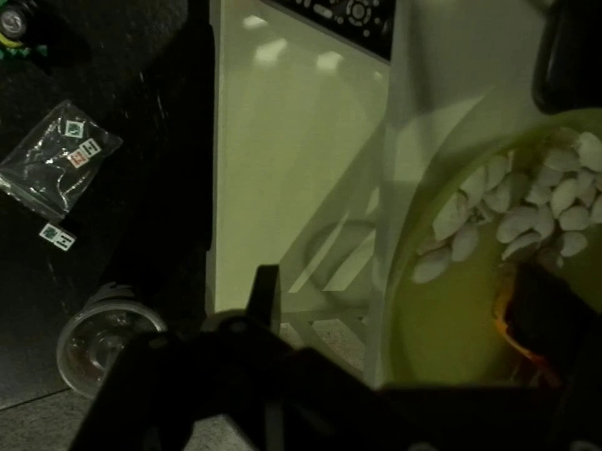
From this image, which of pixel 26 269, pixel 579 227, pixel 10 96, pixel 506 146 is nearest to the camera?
pixel 506 146

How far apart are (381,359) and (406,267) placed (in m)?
0.04

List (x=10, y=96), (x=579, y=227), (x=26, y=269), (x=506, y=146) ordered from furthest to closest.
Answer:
(x=26, y=269) → (x=10, y=96) → (x=579, y=227) → (x=506, y=146)

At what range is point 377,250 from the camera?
195mm

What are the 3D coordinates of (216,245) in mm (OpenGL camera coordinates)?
(-92, -22, -501)

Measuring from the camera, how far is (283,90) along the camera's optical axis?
49.0 centimetres

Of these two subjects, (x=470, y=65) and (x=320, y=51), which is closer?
(x=470, y=65)

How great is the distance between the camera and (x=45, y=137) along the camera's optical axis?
0.50m

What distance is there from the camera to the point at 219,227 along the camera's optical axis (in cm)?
49.7

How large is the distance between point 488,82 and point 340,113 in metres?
0.33

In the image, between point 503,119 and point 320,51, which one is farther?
point 320,51

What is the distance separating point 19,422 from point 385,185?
0.84 meters

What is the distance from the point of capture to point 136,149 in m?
0.54

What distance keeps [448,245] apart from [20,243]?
1.628 feet

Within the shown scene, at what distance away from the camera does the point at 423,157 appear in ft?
0.60

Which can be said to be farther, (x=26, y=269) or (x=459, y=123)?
(x=26, y=269)

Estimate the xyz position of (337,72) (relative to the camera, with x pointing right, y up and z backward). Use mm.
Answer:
(40, 167, -503)

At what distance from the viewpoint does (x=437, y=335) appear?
0.20 m

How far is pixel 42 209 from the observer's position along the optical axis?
0.52 metres

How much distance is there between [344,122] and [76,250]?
0.34 m

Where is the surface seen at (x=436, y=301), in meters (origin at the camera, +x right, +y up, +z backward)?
(0.057, -0.032, -0.190)

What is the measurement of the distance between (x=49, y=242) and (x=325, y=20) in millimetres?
386

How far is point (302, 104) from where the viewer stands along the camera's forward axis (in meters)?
0.50
